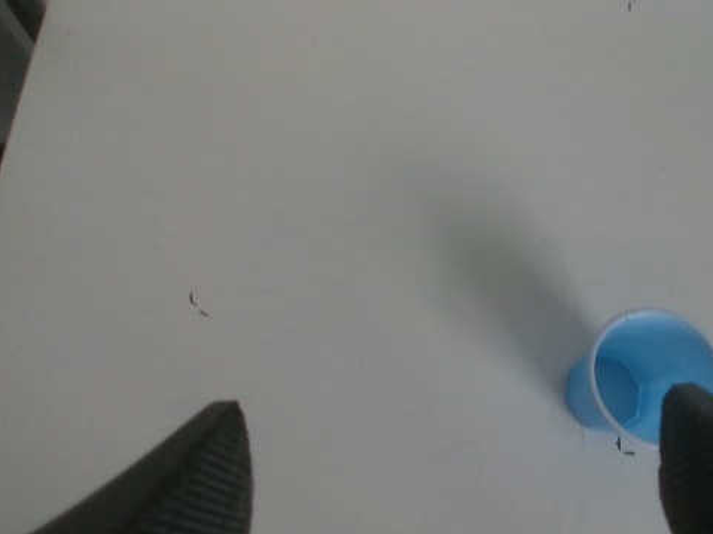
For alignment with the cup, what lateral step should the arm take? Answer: About 11.6 centimetres right, I think.
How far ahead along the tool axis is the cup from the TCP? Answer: 24.4 centimetres along the approach axis.
